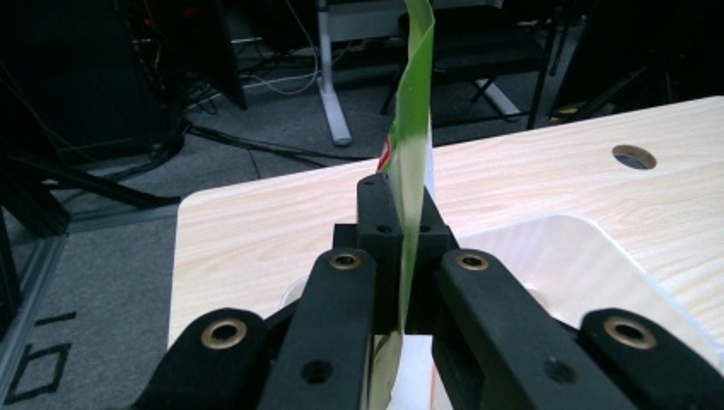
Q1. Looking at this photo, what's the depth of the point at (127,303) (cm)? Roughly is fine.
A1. 101

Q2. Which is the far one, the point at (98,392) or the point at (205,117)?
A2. point at (205,117)

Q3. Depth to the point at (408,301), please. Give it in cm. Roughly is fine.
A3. 8

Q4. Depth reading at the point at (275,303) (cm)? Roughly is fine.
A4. 33

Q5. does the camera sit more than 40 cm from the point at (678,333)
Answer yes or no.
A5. No

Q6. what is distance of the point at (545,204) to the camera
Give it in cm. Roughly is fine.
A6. 41

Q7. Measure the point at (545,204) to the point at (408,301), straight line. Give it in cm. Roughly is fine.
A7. 38

